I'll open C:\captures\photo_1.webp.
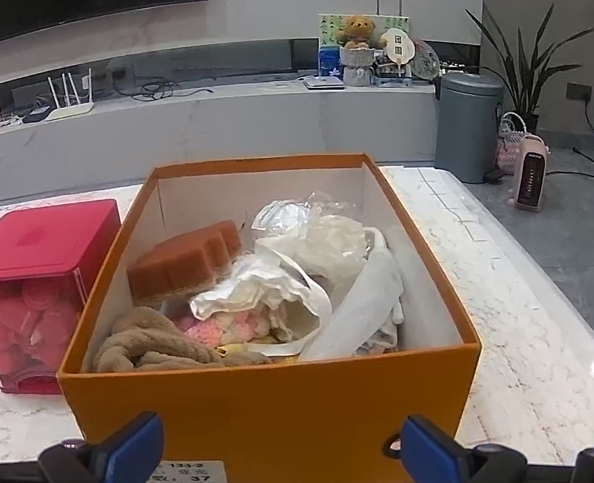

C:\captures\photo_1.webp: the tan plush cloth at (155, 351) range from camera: 0.25 m
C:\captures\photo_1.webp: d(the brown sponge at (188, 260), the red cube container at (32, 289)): 0.11 m
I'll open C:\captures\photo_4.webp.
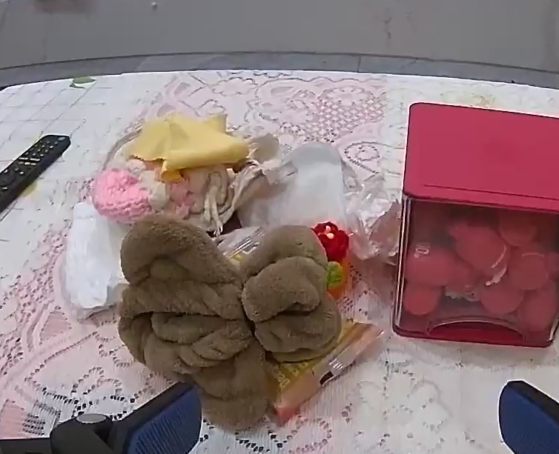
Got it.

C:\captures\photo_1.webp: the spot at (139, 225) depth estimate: 0.38 m
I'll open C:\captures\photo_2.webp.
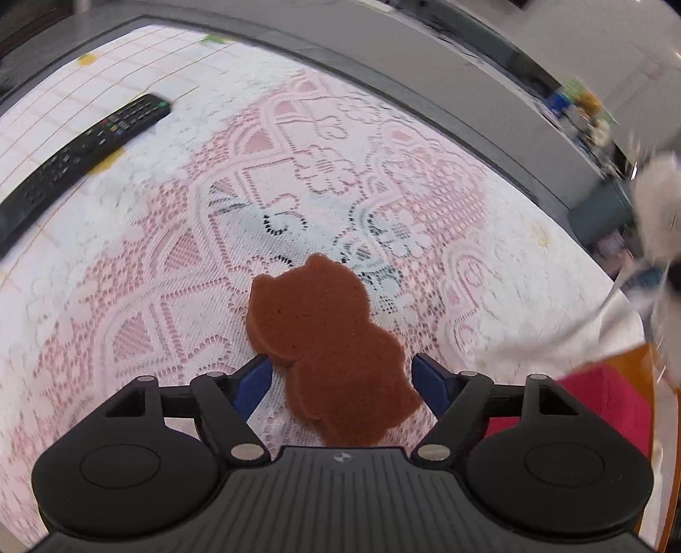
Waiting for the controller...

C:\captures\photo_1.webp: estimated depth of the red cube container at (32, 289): 0.30 m
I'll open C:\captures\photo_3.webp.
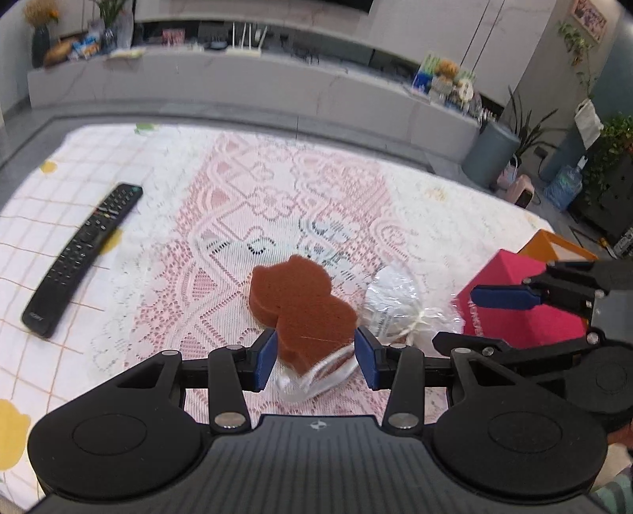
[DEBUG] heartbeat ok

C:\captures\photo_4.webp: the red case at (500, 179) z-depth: 0.31 m
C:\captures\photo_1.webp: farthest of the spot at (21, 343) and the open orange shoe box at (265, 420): The spot at (21, 343)
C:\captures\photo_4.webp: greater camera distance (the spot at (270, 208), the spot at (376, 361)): The spot at (270, 208)
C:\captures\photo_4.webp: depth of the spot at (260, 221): 0.42 m
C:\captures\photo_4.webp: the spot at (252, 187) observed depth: 0.43 m
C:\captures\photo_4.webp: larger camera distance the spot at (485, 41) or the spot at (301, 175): The spot at (485, 41)
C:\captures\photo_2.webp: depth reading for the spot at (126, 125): 0.21 m
